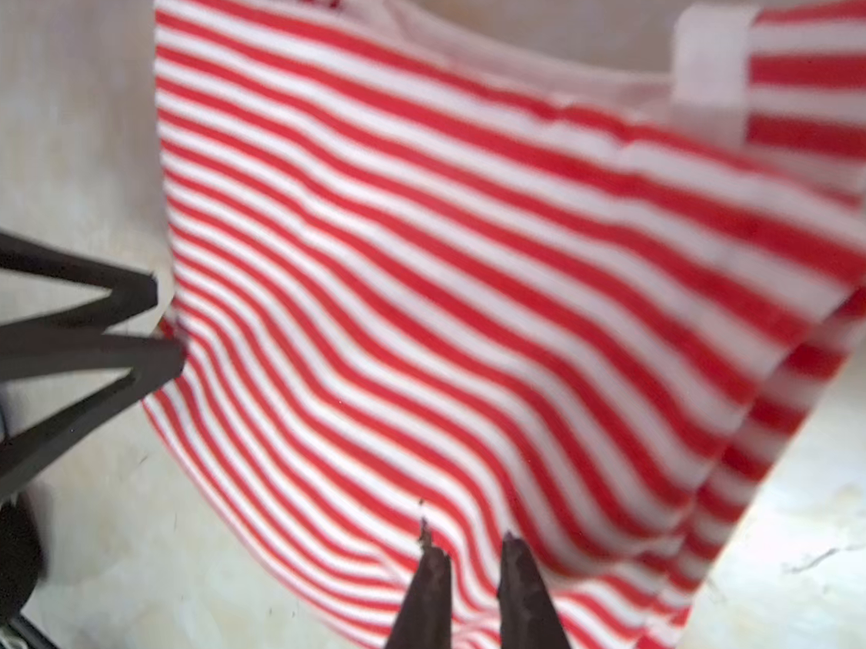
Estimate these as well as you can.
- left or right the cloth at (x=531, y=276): right
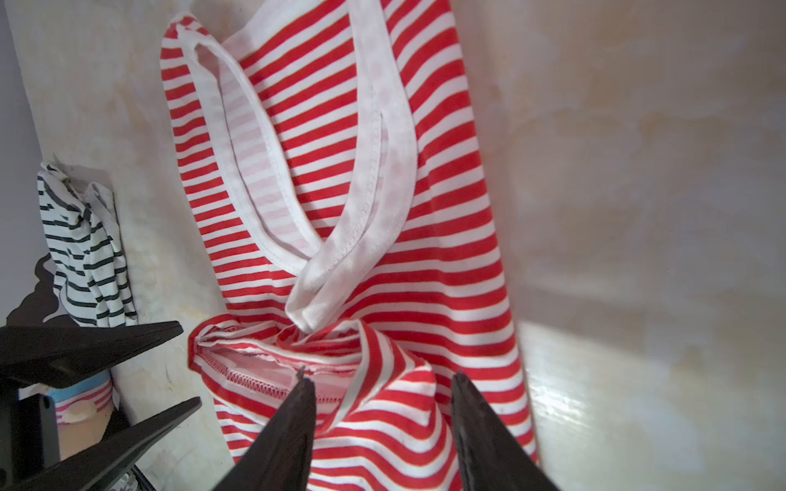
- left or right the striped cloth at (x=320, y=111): left
